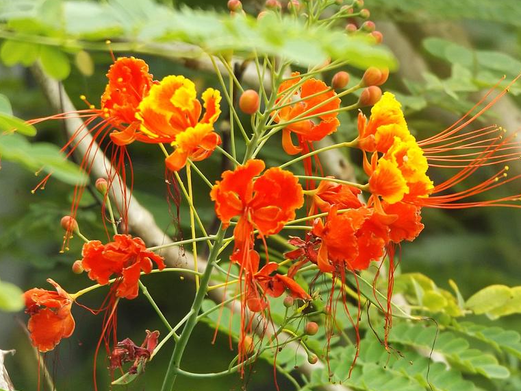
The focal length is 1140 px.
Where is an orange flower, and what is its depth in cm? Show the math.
Pixel: (109, 123)
Endpoints: (64, 247), (133, 58)
Apparent size = sqrt((133 - 64)**2 + (247 - 58)**2) = 201 px
Physical size ~ 9.5 cm
Distance from the camera = focal length * physical size / apparent size = 1140 * 9.5 / 201 = 53.9 cm
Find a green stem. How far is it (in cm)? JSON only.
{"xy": [187, 329], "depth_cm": 53.3}
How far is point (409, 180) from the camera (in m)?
0.521
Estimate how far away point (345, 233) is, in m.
0.515
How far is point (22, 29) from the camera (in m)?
0.429
